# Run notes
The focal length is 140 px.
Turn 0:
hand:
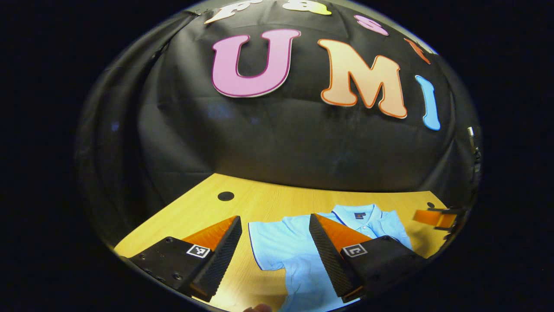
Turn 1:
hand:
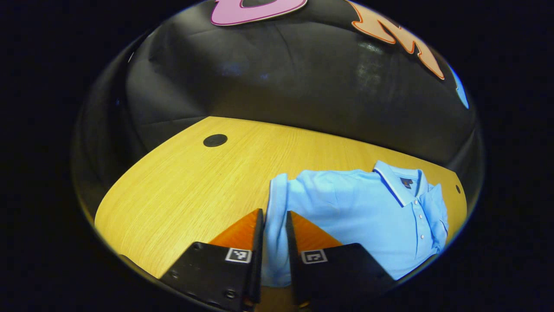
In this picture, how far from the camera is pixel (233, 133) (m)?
0.281
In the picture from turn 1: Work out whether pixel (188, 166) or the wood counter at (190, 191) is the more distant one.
pixel (188, 166)
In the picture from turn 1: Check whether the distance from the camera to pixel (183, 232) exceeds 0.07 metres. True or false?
True.
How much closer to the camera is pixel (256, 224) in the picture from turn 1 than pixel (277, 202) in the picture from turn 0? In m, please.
0.269
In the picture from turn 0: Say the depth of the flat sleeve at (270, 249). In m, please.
0.212
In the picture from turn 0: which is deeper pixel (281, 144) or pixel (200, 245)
pixel (281, 144)
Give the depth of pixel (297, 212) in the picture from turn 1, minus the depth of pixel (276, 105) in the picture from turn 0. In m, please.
-0.223
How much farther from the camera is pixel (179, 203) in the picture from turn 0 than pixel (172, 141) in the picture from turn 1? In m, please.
0.058
